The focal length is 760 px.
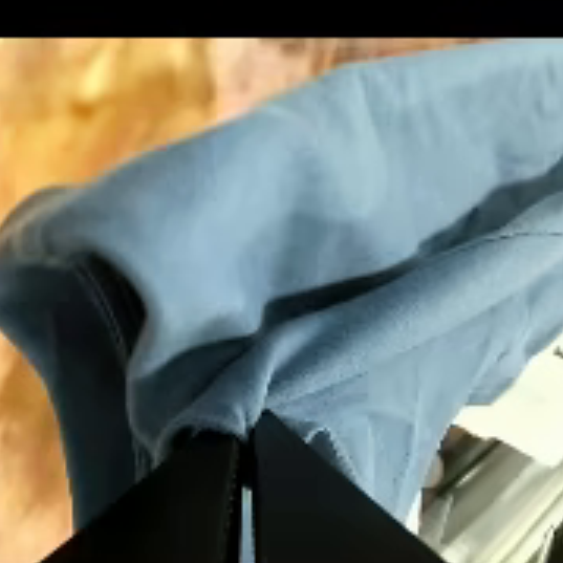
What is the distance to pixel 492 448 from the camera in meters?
0.587

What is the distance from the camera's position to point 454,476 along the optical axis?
549 millimetres

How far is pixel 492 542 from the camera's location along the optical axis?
0.641m

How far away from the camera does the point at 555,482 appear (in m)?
0.739
